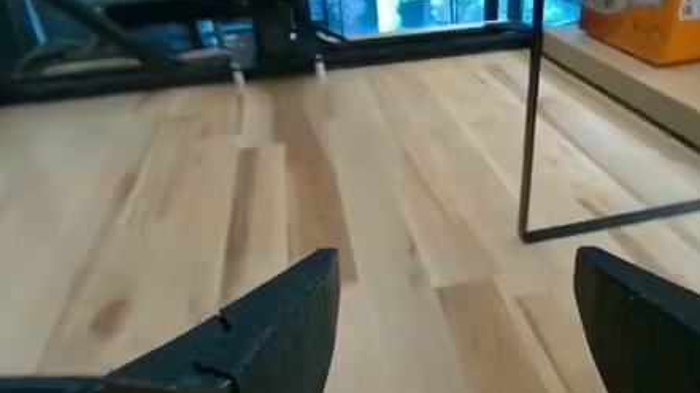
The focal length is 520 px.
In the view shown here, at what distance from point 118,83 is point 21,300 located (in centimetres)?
42.1

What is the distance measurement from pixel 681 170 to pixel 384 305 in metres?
0.290

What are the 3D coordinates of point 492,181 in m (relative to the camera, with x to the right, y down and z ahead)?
(0.122, -0.013, 0.426)

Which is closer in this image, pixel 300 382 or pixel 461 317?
pixel 300 382

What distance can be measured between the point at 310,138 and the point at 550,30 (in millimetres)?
307

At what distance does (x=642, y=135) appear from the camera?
0.468 m

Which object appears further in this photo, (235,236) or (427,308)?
(235,236)

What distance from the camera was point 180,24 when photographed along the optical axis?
105.4 centimetres

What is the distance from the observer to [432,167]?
0.456m

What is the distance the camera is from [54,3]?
2.125 ft

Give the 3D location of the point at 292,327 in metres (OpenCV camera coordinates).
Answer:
(-0.008, 0.020, 0.080)

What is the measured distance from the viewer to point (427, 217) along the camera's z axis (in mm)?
391

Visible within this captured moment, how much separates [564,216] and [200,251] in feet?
0.880

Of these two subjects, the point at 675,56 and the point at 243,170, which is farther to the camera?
the point at 243,170

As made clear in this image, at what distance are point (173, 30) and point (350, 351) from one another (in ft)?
3.108

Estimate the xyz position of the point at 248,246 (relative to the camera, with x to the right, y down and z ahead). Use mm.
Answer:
(-72, 36, 385)

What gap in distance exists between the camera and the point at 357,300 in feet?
1.061

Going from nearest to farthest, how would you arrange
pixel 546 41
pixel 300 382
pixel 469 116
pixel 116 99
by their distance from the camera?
pixel 300 382 < pixel 546 41 < pixel 469 116 < pixel 116 99

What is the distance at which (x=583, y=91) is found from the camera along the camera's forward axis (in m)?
0.577

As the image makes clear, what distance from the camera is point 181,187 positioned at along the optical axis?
47.2cm

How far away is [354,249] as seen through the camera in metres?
0.366

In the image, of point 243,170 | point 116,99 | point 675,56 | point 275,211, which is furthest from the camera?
point 116,99

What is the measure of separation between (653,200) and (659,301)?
0.357 meters
